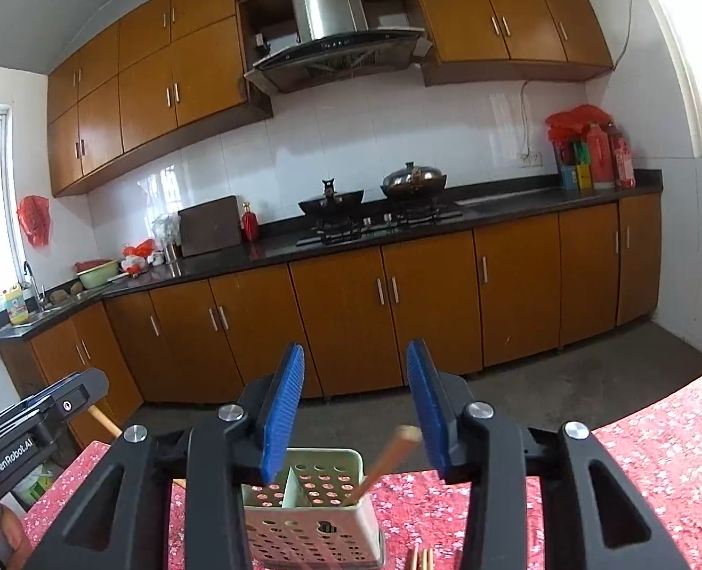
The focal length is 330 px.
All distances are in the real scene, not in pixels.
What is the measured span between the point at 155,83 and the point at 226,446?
1.93m

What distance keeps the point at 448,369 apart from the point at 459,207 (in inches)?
30.56

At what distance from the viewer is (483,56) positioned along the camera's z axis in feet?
3.87

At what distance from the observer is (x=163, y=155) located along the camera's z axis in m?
1.74

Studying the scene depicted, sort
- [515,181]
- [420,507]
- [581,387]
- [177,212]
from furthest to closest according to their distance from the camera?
[177,212], [515,181], [581,387], [420,507]

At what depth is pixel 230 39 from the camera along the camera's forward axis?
1.21 metres

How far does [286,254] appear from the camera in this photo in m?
1.31

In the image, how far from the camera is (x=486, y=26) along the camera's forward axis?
1.12m

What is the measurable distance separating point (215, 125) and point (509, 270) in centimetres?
162.6

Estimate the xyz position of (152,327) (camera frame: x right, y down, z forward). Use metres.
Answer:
(-1.017, 0.232, 1.459)

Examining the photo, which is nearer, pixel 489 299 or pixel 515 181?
pixel 489 299

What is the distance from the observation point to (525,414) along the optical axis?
112.5 centimetres

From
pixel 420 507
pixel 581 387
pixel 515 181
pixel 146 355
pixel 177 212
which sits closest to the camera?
pixel 420 507

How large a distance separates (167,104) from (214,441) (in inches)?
71.90

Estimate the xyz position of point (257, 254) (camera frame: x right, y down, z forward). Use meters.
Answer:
(-0.418, -0.132, 1.435)

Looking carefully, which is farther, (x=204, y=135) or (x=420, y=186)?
(x=204, y=135)

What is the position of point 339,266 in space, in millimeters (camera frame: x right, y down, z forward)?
(-45, -73, 1312)

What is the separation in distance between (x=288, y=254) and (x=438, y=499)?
3.692ft

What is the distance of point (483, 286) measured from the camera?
4.267 ft

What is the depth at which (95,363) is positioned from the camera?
51.35 inches

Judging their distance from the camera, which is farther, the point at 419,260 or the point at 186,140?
the point at 186,140

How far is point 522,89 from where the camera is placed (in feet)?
4.96

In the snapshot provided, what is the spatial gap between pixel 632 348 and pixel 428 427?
1842mm
